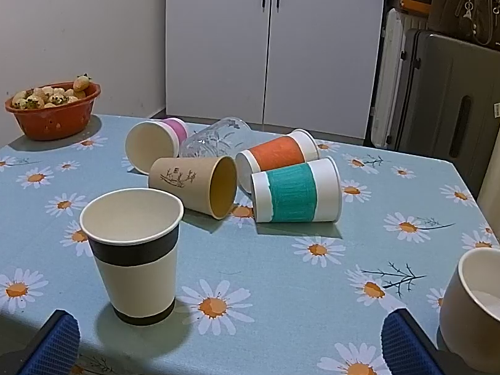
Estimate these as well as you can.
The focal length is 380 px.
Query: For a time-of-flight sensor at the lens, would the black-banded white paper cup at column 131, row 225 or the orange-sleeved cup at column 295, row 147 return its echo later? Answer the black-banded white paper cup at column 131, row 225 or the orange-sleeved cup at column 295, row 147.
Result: the orange-sleeved cup
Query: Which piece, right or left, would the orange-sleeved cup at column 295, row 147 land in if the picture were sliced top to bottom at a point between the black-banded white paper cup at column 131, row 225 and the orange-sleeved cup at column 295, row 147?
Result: right
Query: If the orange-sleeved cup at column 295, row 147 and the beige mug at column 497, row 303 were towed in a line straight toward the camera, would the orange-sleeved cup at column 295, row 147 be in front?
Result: no
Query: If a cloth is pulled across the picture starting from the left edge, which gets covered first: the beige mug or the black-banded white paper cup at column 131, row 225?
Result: the black-banded white paper cup
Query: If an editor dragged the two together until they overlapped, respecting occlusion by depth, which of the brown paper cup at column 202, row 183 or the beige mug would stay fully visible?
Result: the beige mug
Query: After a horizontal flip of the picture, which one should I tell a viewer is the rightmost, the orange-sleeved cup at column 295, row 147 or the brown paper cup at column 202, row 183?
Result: the brown paper cup
